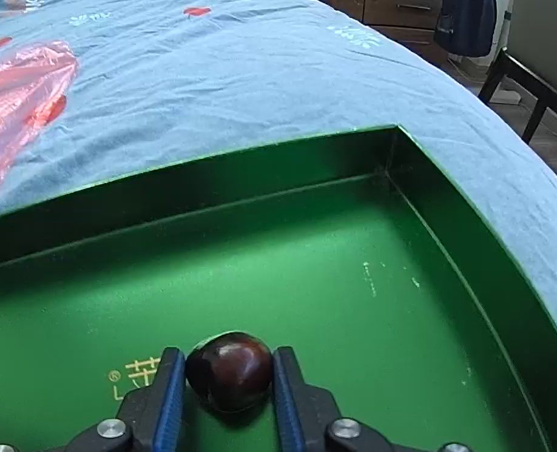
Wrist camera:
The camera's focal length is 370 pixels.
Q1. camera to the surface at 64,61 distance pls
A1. 33.8 centimeters

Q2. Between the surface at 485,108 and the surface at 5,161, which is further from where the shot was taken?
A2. the surface at 485,108

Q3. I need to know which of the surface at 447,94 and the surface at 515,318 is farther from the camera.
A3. the surface at 447,94

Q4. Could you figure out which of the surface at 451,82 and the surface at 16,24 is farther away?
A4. the surface at 16,24

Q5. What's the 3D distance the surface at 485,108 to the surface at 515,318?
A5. 24.5 centimeters

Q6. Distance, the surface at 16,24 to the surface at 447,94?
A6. 78.3 centimeters

